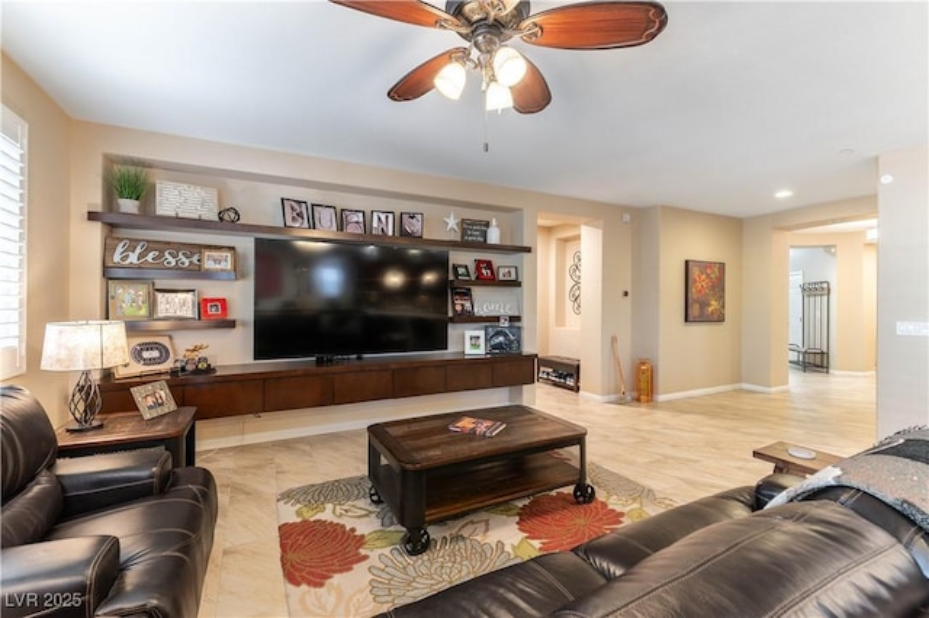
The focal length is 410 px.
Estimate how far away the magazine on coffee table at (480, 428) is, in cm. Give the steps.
Opposite edges: (453, 423), (501, 431)
Physical size ≈ 30.8 cm
Size in the image = √((501 − 453)² + (431 − 423)²) = 49 px
Depth = focal length × physical size ÷ size in the image = 410 × 30.8 ÷ 49 = 257.7 cm
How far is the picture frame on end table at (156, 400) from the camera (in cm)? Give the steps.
Opposite edges: (135, 405), (171, 392)
Physical size ≈ 23.2 cm
Size in the image = √((171 − 135)² + (405 − 392)²) = 38 px
Depth = focal length × physical size ÷ size in the image = 410 × 23.2 ÷ 38 = 250.3 cm
